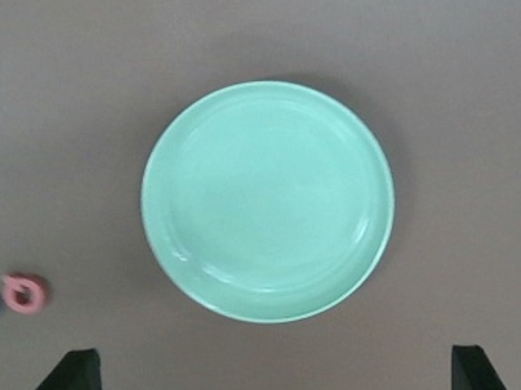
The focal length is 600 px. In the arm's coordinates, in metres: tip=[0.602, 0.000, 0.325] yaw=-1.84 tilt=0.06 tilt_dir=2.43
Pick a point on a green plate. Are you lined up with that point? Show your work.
Green plate: pixel (268, 198)
Spot straight below the gripper: (309, 146)
Gap right in the picture ≈ -0.035 m
Gap up in the picture ≈ -0.044 m
Picture right, in the arm's axes = (cos(yaw), sin(yaw)) = (cos(-1.84), sin(-1.84)) = (-0.266, -0.964)
Picture up, in the arm's axes = (-sin(yaw), cos(yaw)) = (0.964, -0.266)
Move = gap right · picture right + gap up · picture up = -0.035 · (-0.266, -0.964) + (-0.044) · (0.964, -0.266) = (-0.033, 0.045) m
Target = tip + move = (0.602, 0.000) + (-0.033, 0.045) = (0.569, 0.045) m
Length of the move = √((-0.033)² + 0.045²) = 0.056 m
Lined up (within 0.02 m)? 0.056 ≥ 0.02, so no
